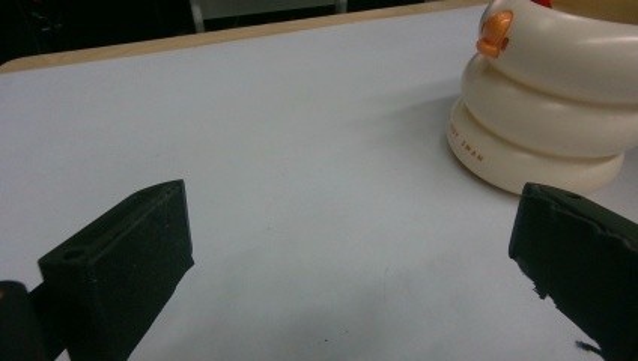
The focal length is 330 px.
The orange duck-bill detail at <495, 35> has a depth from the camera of 164 millimeters.
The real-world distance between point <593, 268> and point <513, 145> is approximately 138 millimeters.
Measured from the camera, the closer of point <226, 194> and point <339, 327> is point <339, 327>.
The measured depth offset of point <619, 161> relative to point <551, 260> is 117 millimeters.
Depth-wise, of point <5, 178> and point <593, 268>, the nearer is point <593, 268>.
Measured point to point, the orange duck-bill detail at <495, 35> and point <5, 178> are 300 millimeters apart.
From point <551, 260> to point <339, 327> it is 94 millimeters.
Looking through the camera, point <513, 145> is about 182 millimeters away.
